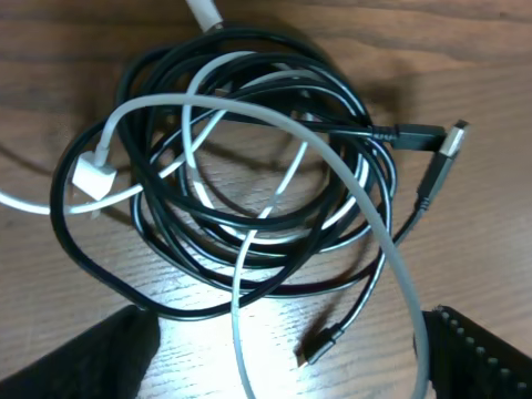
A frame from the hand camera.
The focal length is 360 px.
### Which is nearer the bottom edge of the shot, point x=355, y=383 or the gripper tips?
Point x=355, y=383.

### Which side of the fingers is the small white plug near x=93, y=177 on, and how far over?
Left 7.8 centimetres.

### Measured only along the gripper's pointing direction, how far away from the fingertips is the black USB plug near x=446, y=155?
Approximately 8.1 centimetres.

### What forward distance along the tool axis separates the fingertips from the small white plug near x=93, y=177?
Approximately 6.3 centimetres.

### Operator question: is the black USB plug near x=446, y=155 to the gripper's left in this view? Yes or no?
No.

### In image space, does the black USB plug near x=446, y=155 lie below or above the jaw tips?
Above.

